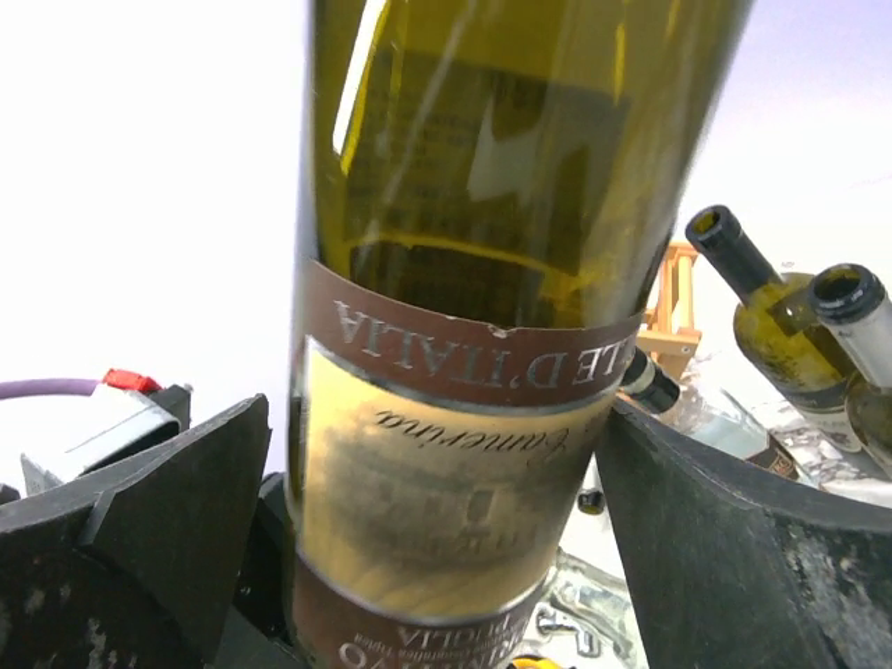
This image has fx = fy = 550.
To be level with the wine bottle at (x=782, y=337), the gripper must still advance 15 centimetres.
With respect to the gripper tips, the lateral displacement of the wine bottle at (x=782, y=337) is 23 centimetres to the right.
In the left-right direction, the light-brown wooden lattice wine rack at (x=671, y=337) is displaced from the claw by 20 centimetres to the right.
